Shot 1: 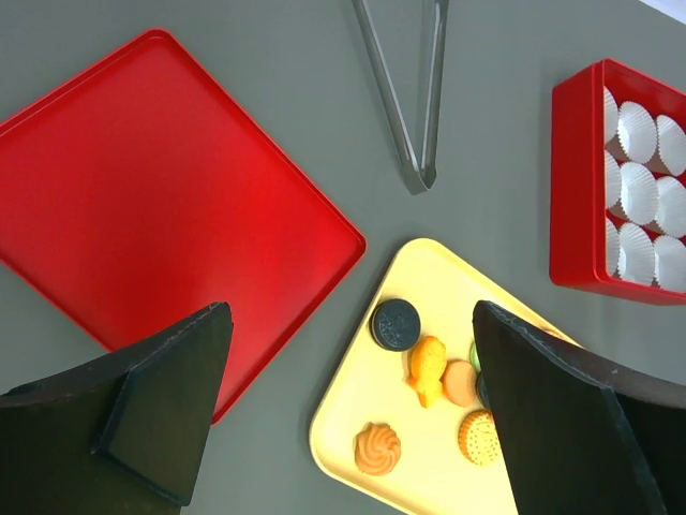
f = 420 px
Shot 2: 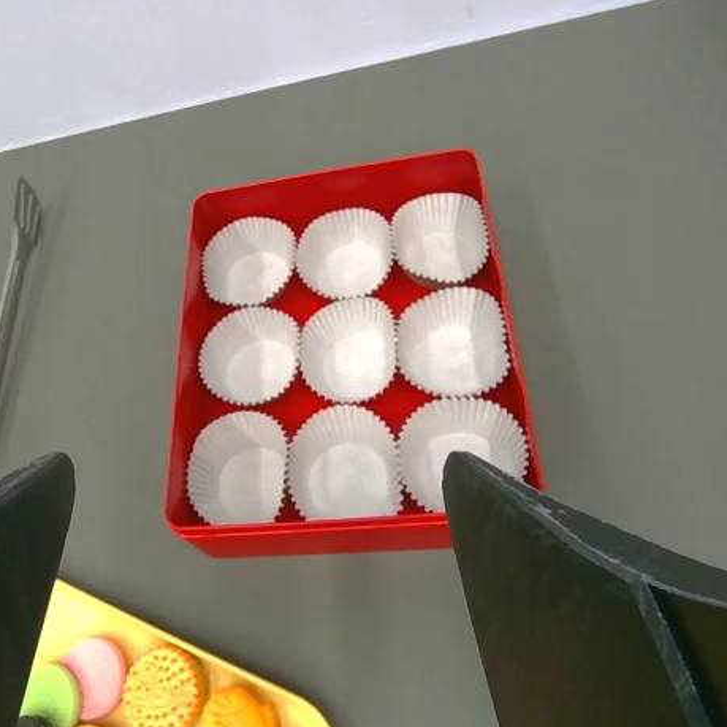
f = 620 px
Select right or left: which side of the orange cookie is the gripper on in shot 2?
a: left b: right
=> b
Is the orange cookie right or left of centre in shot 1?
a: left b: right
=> b
